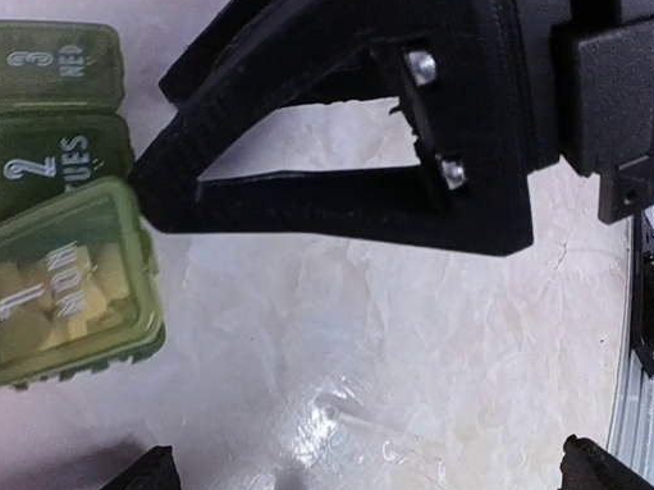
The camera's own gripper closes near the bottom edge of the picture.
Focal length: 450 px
1. Sideways distance, fingertips to the white-symbol label located at 14,169 in centimeters? Round it. Count right as positive.
-7
2. Quick check: fingertips to the white-symbol label located at 14,169, along the approach axis, how far in centimeters? Round it.
1
3. How much do I need to move up or down, in my own frame, to center the gripper on the white-symbol label located at 14,169 in centimeters? Round it. Positive means down.
-7
